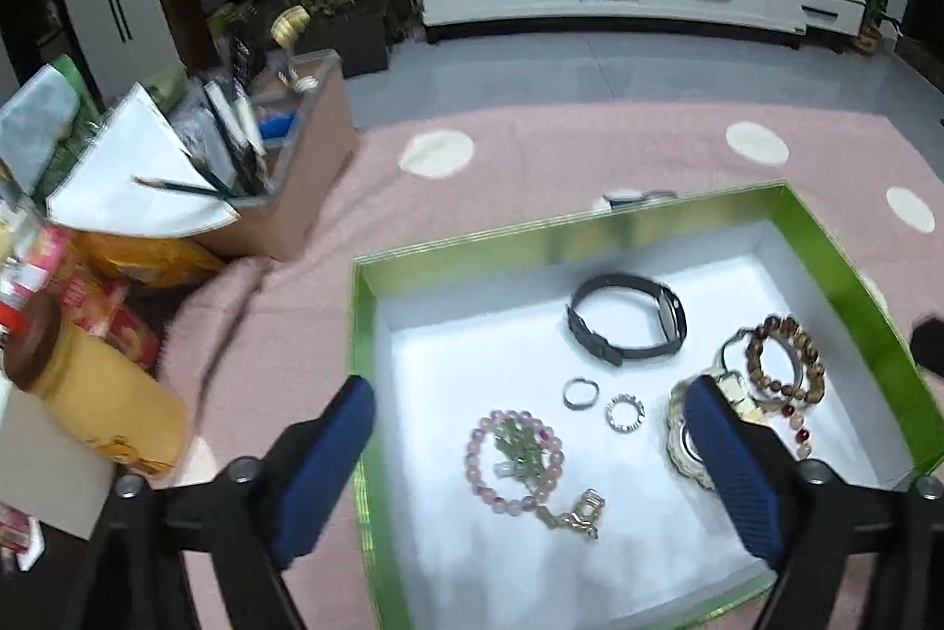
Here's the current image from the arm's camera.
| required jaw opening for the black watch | 7 cm. |
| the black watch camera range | 25 cm. |
